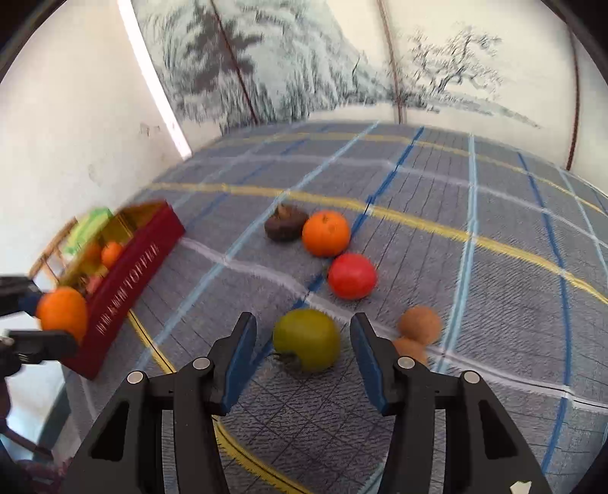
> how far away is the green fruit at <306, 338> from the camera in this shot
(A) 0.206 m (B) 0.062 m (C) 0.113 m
(C)
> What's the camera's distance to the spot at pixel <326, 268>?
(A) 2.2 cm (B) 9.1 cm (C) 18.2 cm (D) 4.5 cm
(C)
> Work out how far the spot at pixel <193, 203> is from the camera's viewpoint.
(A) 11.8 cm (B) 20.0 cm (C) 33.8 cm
(C)
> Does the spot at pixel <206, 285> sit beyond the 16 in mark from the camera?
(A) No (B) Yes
(A)
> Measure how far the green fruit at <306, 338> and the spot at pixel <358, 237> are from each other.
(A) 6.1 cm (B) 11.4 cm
(B)
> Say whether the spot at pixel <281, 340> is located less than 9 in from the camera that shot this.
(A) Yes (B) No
(A)
